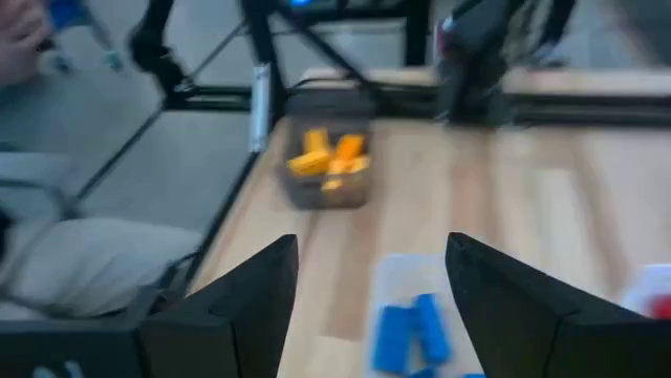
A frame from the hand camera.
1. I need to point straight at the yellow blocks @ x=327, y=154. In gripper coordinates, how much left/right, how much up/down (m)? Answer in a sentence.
The in-plane displacement from the gripper axis to the yellow blocks @ x=327, y=154 amounts to 0.028 m to the left and 0.076 m down.
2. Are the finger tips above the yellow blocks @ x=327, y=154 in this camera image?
No.
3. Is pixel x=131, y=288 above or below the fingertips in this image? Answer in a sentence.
In the image, pixel x=131, y=288 is below the fingertips.
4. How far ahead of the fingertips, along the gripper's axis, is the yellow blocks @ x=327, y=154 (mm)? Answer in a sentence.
Counting only the direction the gripper points, the yellow blocks @ x=327, y=154 is ahead of the jaw tips by 413 mm.
